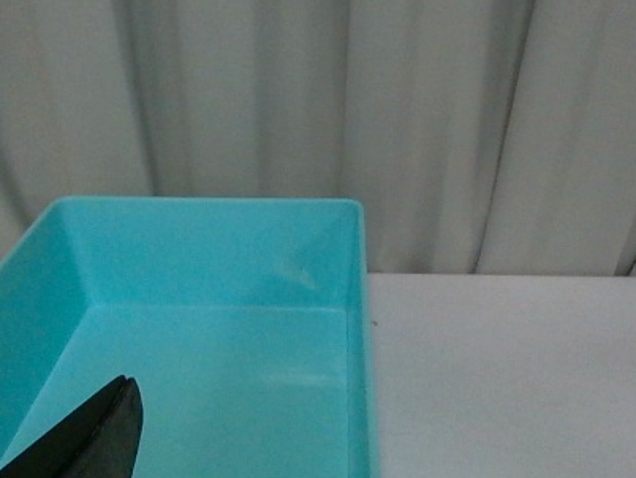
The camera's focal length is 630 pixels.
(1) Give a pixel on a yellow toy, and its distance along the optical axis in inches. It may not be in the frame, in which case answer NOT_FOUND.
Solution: NOT_FOUND
(2) Estimate the camera's range to the surface at (234, 451).
Solution: Around 15.9 inches.
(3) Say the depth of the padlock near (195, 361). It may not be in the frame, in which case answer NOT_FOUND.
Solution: NOT_FOUND
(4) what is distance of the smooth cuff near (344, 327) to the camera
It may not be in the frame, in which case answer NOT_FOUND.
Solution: NOT_FOUND
